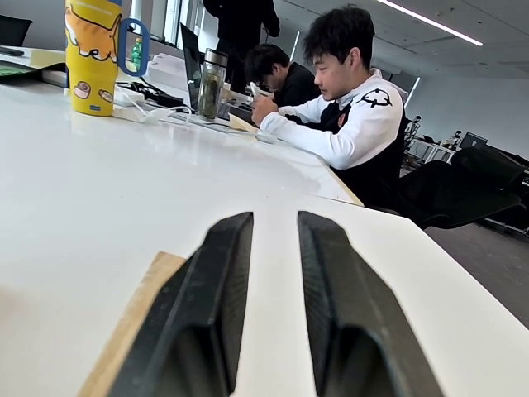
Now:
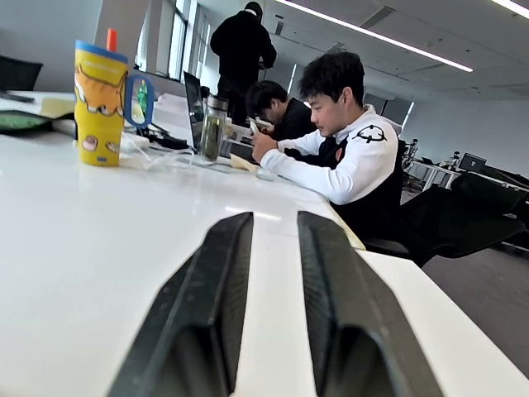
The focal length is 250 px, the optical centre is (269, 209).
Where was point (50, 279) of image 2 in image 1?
[44, 207]
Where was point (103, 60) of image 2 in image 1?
[96, 0]
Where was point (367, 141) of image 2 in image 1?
[372, 105]
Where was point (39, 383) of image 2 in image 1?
[34, 293]
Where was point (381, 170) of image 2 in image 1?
[384, 136]
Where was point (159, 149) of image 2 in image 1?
[155, 105]
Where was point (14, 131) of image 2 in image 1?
[2, 78]
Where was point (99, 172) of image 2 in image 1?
[92, 121]
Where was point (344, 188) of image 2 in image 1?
[345, 153]
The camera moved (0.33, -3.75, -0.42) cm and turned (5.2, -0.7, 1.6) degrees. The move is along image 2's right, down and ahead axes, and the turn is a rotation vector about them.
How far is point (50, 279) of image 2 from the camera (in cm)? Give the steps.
Match in image 1: (44, 207)
Lens distortion: small
Without the rotation = (44, 207) rotated by (-5.2, 0.7, -1.6) degrees = (49, 236)
Disparity in y = 236 − 279 = -43 px
Pixels from centre = 236 − 209 = 27 px
Depth = (focal length × move down − pixels from centre × move ahead) ÷ disparity = (250 × (-3.75) − 27 × (-0.42)) ÷ (-43) = (-937.5 − (-11.34)) ÷ (-43) = -926.16 ÷ (-43) = 21.5 cm
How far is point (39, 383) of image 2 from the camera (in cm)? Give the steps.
Match in image 1: (34, 293)
Lens distortion: small
Without the rotation = (34, 293) rotated by (-5.2, 0.7, -1.6) degrees = (34, 325)
Disparity in y = 325 − 383 = -58 px
Pixels from centre = 325 − 209 = 116 px
Depth = (focal length × move down − pixels from centre × move ahead) ÷ disparity = (250 × (-3.75) − 116 × (-0.42)) ÷ (-58) = (-937.5 − (-48.72)) ÷ (-58) = -888.78 ÷ (-58) = 15.3 cm
